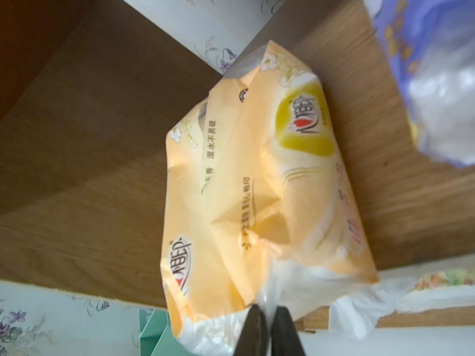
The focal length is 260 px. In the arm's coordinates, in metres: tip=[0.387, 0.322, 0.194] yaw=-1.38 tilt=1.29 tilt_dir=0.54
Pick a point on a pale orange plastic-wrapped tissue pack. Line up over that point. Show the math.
Pale orange plastic-wrapped tissue pack: pixel (251, 184)
Going straight down, the gripper lands at: (263, 321)
Gap right in the picture ≈ 0.013 m (measured parallel to the ground, though from here the point appears left of the landing spot)
Gap up in the picture ≈ 0.042 m
Picture right, in the arm's axes = (cos(yaw), sin(yaw)) = (cos(-1.38), sin(-1.38)) = (0.190, -0.982)
Picture up, in the arm's axes = (-sin(yaw), cos(yaw)) = (0.982, 0.190)
Move = gap right × picture right + gap up × picture up = 0.013 × (0.190, -0.982) + 0.042 × (0.982, 0.190) = (0.044, -0.005) m
Target = tip + move = (0.387, 0.322) + (0.044, -0.005) = (0.431, 0.317) m
Length of the move = √(0.044² + (-0.005)²) = 0.044 m
Lined up before the move (within 0.02 m)? 0.044 ≥ 0.02, so no
